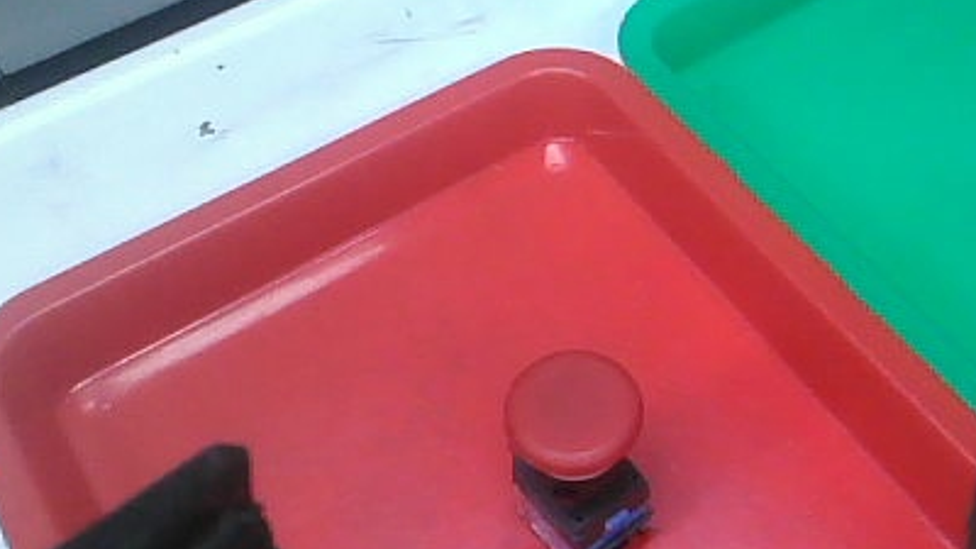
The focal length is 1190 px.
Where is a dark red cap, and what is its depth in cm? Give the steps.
Location: (574, 406)
Endpoints: (506, 416), (640, 416)
Size in pixels = 640 - 506 = 134 px
Physical size ≈ 3.6 cm
Depth = focal length × physical size / size in pixels = 1190 × 3.6 / 134 = 32.0 cm
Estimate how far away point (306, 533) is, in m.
0.384
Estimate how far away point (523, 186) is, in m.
0.470
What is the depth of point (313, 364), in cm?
42.2
